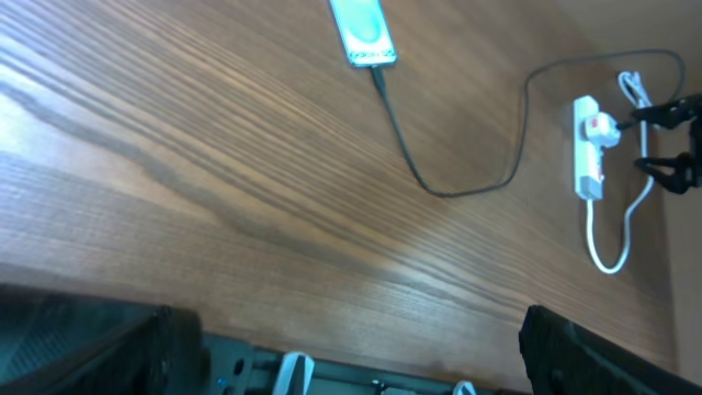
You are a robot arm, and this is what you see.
In the wrist camera frame, the gripper points at the phone by going up.
Moving straight along its axis, the tool tip reaches the level of the phone after 15.0 in.
The left/right displacement of the phone relative to the tool tip is 0.4 in right.
